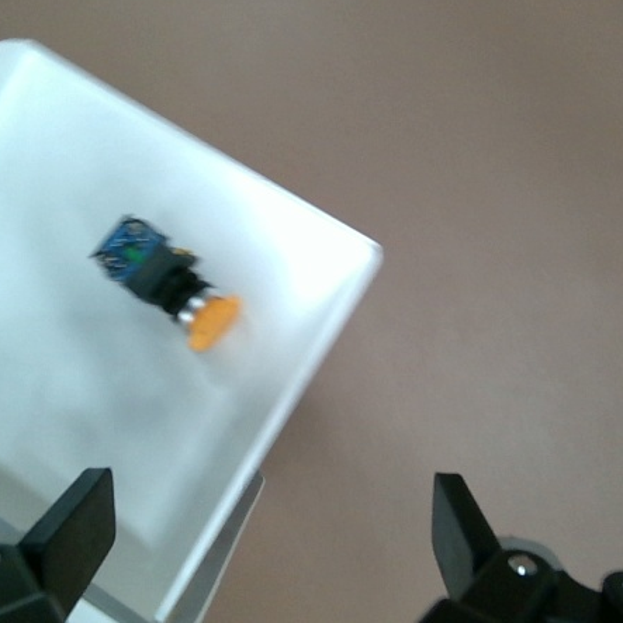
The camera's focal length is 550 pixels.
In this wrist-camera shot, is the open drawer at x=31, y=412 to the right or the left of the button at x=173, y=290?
left
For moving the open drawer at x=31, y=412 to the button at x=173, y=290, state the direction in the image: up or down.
up
